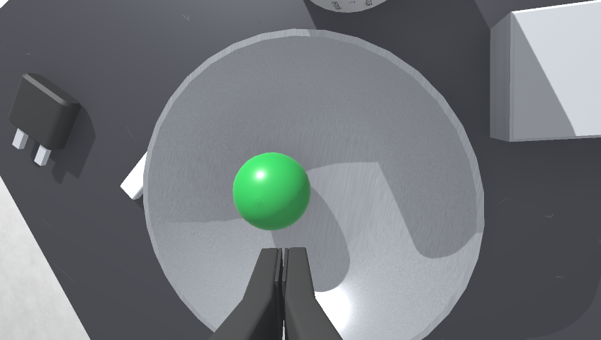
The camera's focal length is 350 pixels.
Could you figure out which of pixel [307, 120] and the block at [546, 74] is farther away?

Pixel [307, 120]

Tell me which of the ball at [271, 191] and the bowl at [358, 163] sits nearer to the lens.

The ball

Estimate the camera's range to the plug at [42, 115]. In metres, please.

Around 0.237 m

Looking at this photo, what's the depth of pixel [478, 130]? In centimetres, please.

Around 18.6 cm

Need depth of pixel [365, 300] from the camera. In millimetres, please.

Around 196 mm

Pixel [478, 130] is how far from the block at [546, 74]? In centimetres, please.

Around 4.5 cm

